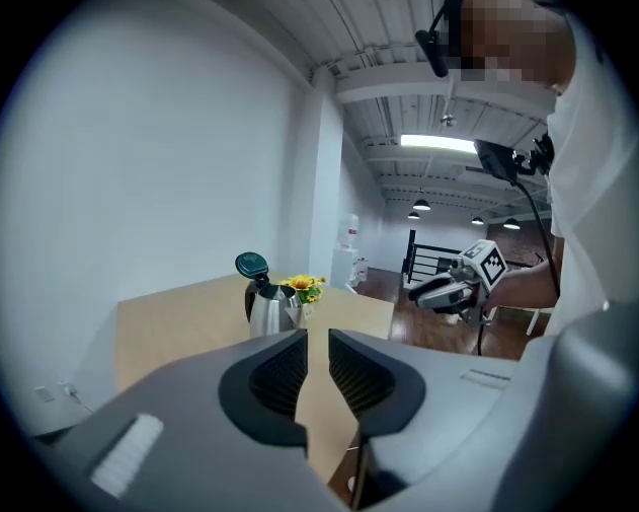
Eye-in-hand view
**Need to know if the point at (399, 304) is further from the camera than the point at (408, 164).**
No

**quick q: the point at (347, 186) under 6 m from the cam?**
Yes

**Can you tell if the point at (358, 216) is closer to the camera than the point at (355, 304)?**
No

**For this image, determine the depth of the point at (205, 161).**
Roughly 0.7 m.

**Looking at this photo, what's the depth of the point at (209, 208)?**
0.8 m.

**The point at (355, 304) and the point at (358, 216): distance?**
Just about 2.8 m.

